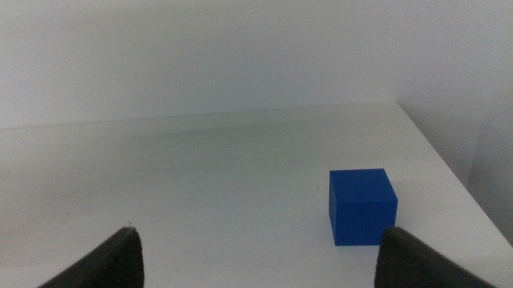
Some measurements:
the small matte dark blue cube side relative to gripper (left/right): Right
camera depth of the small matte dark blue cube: 13.1 inches
